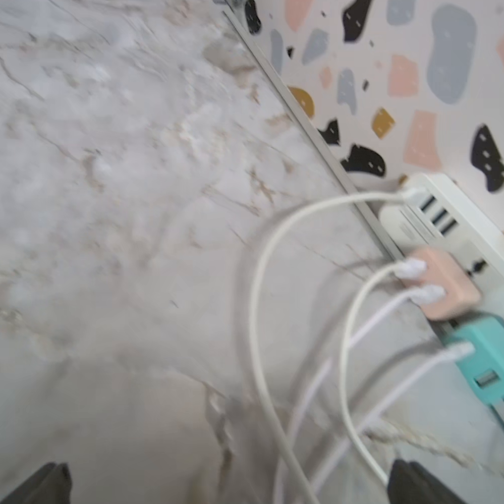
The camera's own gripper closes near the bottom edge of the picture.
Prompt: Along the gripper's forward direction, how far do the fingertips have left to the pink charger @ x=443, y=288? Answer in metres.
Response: ~0.118 metres

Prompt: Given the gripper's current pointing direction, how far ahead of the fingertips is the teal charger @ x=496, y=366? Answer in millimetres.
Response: ~89 millimetres

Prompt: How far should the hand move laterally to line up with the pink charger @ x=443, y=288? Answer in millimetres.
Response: 122 millimetres right

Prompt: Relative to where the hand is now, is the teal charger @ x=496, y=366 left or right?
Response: right

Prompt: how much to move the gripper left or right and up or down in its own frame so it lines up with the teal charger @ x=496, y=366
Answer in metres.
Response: 0.144 metres right and 0.033 metres down

